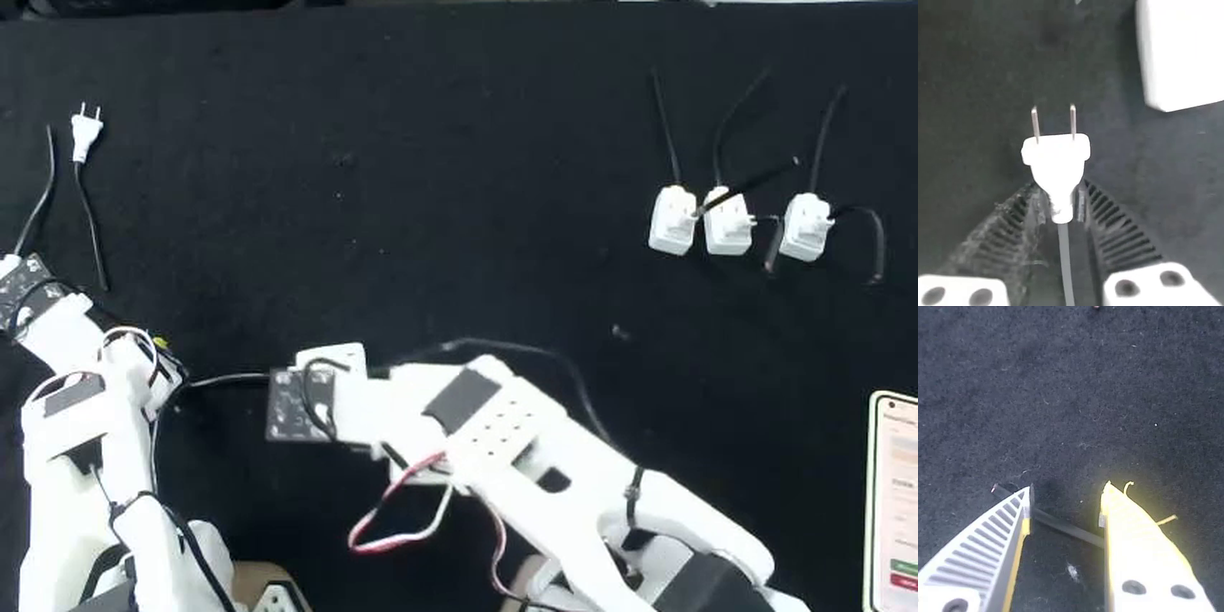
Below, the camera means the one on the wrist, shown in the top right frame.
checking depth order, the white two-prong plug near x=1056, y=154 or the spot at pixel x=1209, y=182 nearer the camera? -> The white two-prong plug near x=1056, y=154
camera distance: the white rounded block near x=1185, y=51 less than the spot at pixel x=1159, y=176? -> Yes
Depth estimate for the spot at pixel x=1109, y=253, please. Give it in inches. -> 3.4 in
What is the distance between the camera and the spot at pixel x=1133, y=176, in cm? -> 14.4 cm
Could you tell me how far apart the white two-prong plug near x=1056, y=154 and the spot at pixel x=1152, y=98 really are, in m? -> 0.051 m
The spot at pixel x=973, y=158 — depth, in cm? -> 13.1 cm
